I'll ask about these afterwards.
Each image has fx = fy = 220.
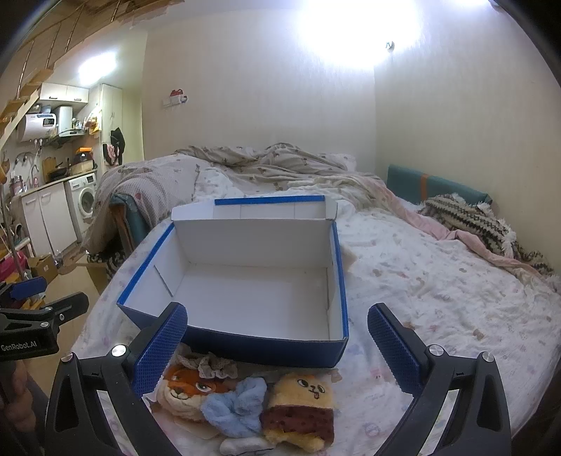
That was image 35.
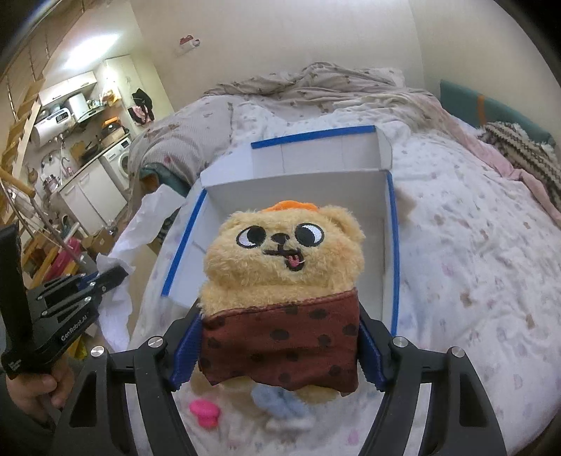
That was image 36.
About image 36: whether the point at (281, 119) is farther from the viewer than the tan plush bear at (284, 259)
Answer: Yes
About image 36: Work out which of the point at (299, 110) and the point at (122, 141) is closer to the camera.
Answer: The point at (299, 110)
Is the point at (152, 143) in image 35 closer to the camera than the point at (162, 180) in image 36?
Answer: No
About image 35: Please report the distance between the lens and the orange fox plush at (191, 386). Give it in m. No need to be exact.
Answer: 0.2 m
